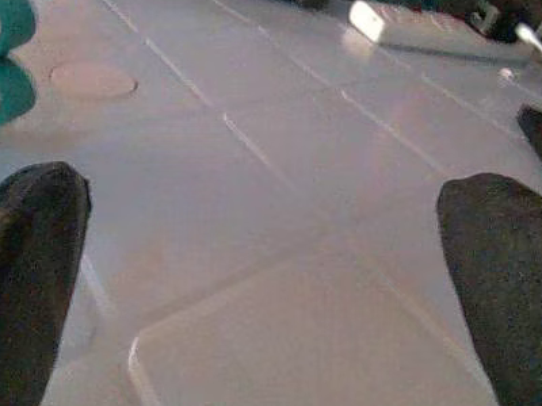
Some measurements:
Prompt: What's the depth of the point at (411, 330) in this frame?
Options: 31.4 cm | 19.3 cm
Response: 19.3 cm

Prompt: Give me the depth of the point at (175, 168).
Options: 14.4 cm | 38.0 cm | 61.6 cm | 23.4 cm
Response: 23.4 cm

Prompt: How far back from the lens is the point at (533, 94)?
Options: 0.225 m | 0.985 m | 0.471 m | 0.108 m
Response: 0.471 m

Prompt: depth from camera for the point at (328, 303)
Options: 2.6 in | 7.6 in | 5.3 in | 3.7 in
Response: 7.6 in

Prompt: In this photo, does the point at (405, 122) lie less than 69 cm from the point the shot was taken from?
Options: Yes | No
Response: Yes

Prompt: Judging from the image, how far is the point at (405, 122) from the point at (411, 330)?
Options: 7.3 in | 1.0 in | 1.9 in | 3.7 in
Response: 7.3 in

